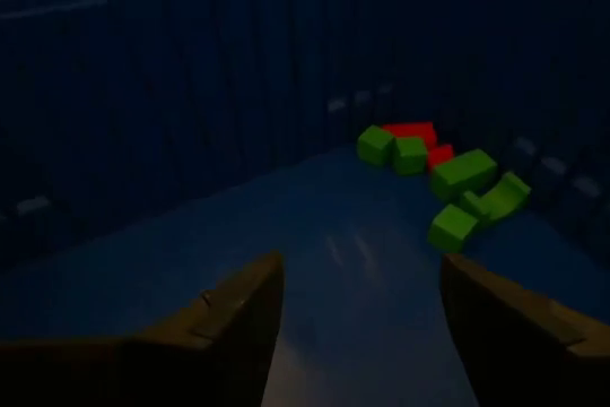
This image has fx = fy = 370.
During a left-to-right gripper sweep in the camera's view, is the red block at (441, 154) reached after or before the gripper's present spot? after
Does the left side of the frame lie nearer to the red block at (441, 154) than the right side does? no
